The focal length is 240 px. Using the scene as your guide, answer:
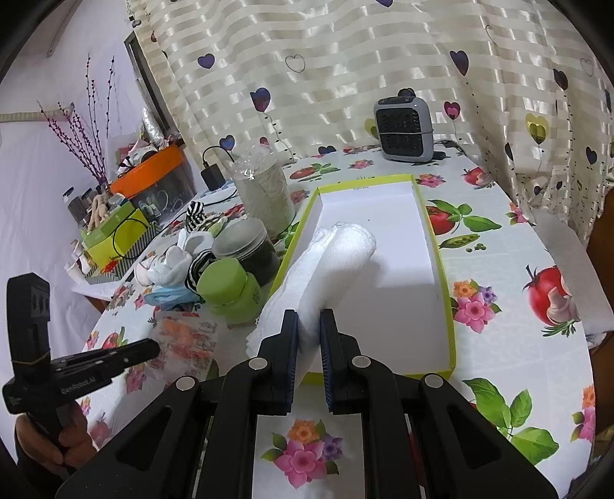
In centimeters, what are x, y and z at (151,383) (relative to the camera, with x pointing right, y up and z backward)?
(-18.6, -15.3, -21.0)

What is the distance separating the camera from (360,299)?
0.218m

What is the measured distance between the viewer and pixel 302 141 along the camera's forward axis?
584 millimetres

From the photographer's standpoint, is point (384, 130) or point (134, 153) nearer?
point (384, 130)

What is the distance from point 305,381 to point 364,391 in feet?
0.384

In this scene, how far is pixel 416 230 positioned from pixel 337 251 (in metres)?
0.164

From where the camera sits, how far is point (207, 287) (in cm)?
21.3

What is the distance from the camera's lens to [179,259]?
27.4 cm

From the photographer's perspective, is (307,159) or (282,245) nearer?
(282,245)

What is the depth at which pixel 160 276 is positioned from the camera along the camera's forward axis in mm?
269

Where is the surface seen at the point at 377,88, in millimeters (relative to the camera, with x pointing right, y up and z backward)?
(170, 402, -437)

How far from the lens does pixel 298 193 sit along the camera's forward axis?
0.453 metres

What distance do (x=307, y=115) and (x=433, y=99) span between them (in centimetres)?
32.4

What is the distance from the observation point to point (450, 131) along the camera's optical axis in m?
0.457

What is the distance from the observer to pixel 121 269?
1.620 feet

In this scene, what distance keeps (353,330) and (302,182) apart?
0.377m
